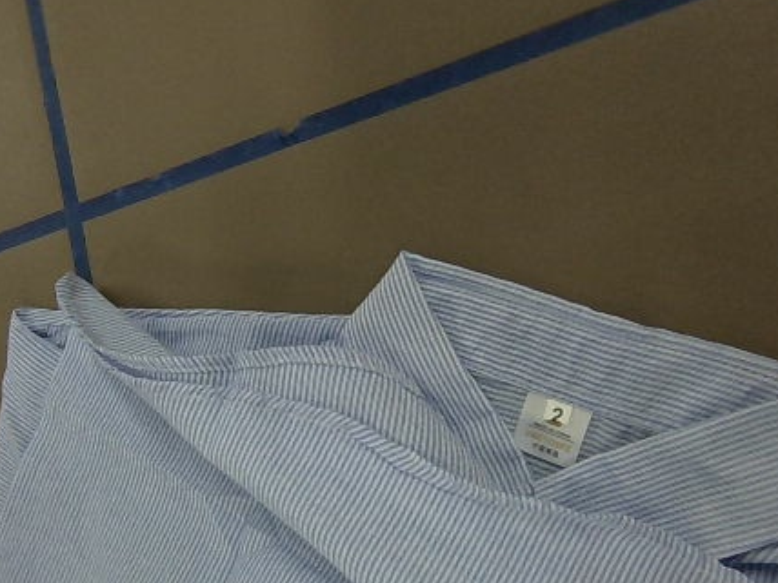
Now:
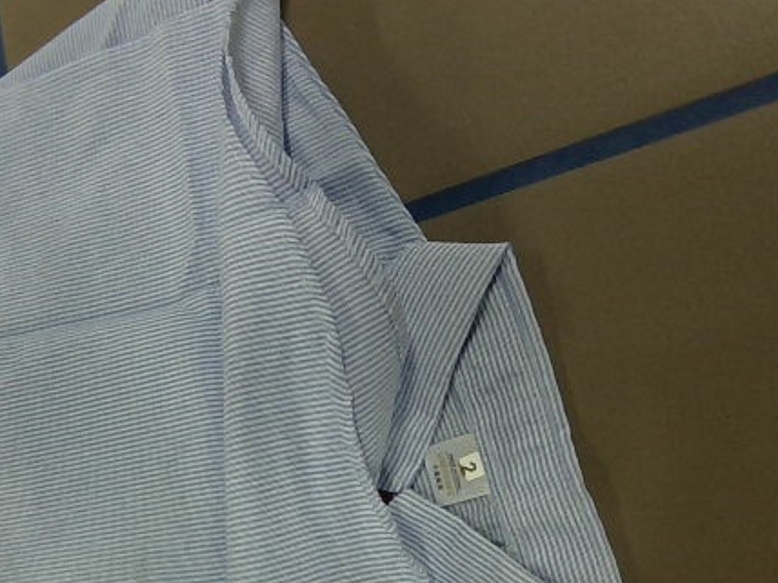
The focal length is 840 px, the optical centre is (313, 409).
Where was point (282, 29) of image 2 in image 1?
out of view
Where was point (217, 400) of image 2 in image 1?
hidden
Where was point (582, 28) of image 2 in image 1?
out of view
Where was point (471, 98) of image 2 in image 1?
out of view
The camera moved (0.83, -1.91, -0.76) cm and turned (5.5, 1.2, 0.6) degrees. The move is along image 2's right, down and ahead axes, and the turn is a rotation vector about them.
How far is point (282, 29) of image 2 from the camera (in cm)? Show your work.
In image 1: out of view, so can't triangulate
Estimated depth: about 37.7 cm
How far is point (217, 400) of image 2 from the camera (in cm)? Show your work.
In image 1: hidden, so can't triangulate
Estimated depth: about 39.5 cm
